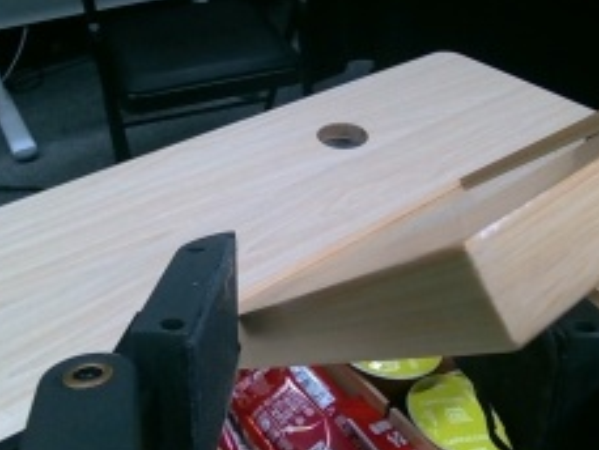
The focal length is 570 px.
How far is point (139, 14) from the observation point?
1.436 meters

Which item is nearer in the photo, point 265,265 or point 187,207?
point 265,265

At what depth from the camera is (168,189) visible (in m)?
0.492

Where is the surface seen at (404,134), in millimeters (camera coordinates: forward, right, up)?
(567, 104, 89)

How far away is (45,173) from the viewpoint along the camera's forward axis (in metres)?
1.655

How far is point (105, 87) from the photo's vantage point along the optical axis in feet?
3.861

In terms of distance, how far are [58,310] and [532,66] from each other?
119.7 centimetres

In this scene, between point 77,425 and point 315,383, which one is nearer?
point 77,425

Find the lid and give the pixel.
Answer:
(589, 226)

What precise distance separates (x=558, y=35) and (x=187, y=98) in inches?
30.69

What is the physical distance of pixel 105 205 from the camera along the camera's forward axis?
0.474 m

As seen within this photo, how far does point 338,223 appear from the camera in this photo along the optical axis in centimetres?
45.7

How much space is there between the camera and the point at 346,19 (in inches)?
72.88

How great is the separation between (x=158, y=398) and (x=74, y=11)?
2.085 meters

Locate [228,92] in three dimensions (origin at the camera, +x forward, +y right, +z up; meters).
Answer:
(1.207, -0.148, 0.275)

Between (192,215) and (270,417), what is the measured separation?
25.8 centimetres

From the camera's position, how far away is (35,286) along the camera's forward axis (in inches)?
15.74

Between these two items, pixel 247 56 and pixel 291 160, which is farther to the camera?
pixel 247 56
